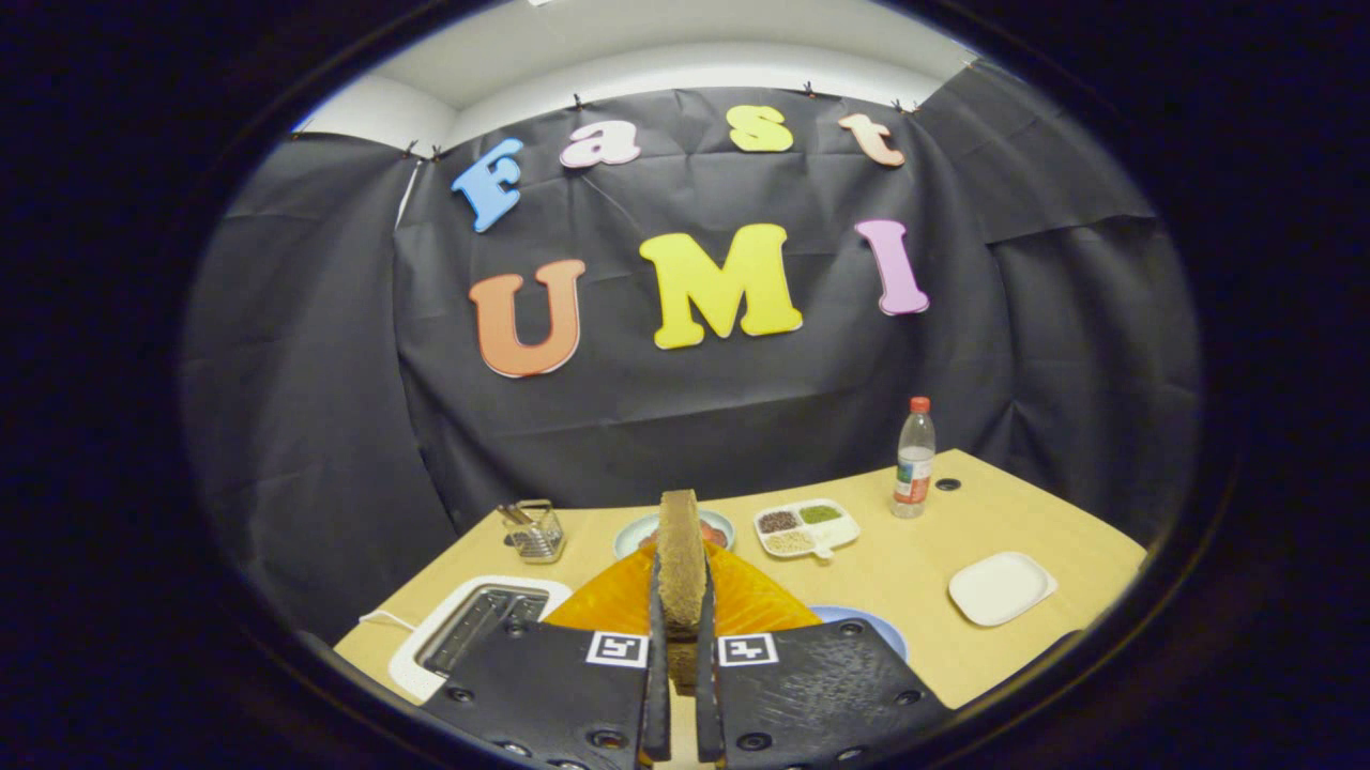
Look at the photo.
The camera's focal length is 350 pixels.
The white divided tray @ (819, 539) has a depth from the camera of 46.4 cm.
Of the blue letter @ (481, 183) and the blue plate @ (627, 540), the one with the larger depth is the blue letter.
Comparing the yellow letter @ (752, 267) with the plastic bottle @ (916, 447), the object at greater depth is the yellow letter.
